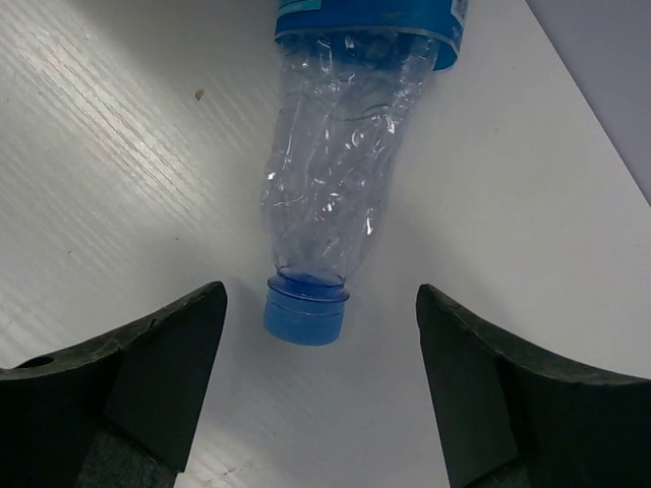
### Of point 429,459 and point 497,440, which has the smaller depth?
point 497,440

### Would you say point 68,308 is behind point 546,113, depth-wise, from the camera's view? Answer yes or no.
no

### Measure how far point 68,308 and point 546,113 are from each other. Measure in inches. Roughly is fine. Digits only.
9

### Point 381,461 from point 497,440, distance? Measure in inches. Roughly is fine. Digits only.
6

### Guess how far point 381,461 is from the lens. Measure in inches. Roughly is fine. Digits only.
8

